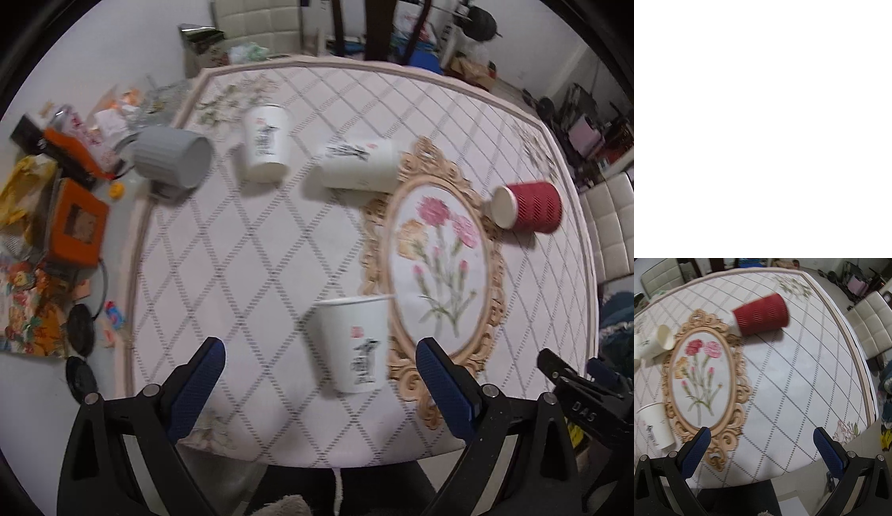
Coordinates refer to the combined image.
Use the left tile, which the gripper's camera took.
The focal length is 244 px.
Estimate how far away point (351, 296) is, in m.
0.272
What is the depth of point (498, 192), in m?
0.265
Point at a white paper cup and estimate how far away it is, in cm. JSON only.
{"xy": [355, 343], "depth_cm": 20.3}
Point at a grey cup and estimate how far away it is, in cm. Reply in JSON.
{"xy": [171, 157], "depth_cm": 23.6}
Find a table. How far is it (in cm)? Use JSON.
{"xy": [254, 258], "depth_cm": 28.2}
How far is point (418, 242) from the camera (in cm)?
28.6
